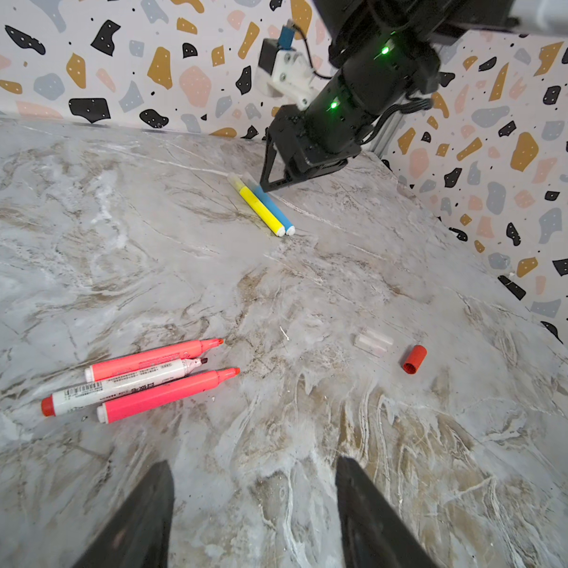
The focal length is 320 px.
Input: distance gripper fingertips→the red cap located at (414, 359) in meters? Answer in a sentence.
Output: The straight-line distance between the gripper tips and the red cap located at (414, 359) is 0.346 m.
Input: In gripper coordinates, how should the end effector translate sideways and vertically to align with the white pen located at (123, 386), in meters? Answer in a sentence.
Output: In the gripper frame, pointing the fingers straight at the white pen located at (123, 386) calls for a shift of 0.105 m left and 0.087 m down.
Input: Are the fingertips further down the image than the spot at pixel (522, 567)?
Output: No.
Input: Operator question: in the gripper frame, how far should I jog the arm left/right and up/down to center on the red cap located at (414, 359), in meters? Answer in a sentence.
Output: The sideways and vertical offset from the gripper's axis to the red cap located at (414, 359) is 0.192 m right and 0.145 m down.
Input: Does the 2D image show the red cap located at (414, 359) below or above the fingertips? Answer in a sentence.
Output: The red cap located at (414, 359) appears above the fingertips in the 2D image.
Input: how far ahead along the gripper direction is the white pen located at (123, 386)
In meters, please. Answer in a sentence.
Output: The remaining forward travel before the fingers are even with the white pen located at (123, 386) is 0.141 m.
